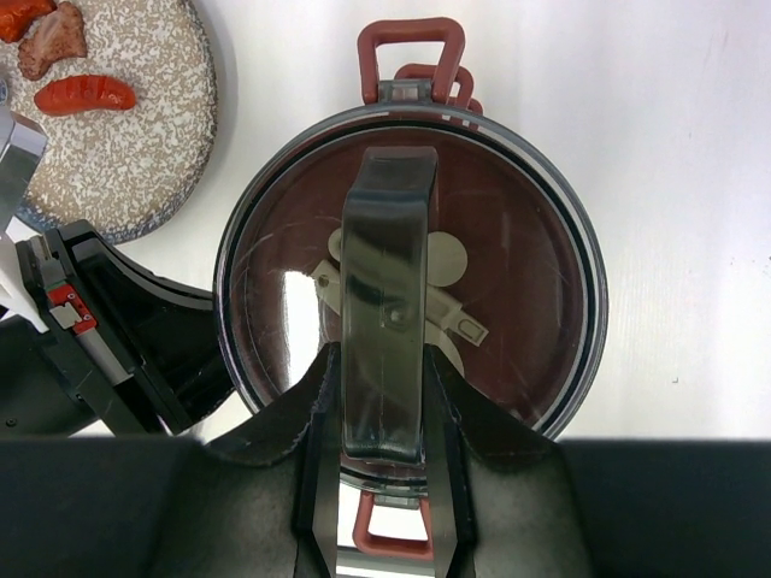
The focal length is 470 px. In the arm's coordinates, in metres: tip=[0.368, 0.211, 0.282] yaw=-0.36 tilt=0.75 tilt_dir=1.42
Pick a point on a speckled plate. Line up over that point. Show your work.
Speckled plate: pixel (122, 171)
Going straight down, the gripper lands at: (384, 355)
Error right in the image ≈ -0.303 m
Error up in the image ≈ 0.095 m
Image right, in the arm's axes = (cos(yaw), sin(yaw)) = (cos(-0.36), sin(-0.36)) = (0.936, -0.352)
Image up, in the arm's axes = (-sin(yaw), cos(yaw)) = (0.352, 0.936)
Move = error right × image right + error up × image up = -0.303 × (0.936, -0.352) + 0.095 × (0.352, 0.936) = (-0.250, 0.196) m
Target = tip + move = (0.368, 0.211) + (-0.250, 0.196) = (0.118, 0.407) m
Length of the move = √((-0.250)² + 0.196²) = 0.318 m
Lined up to begin with (within 0.02 m)? 0.318 ≥ 0.02, so no
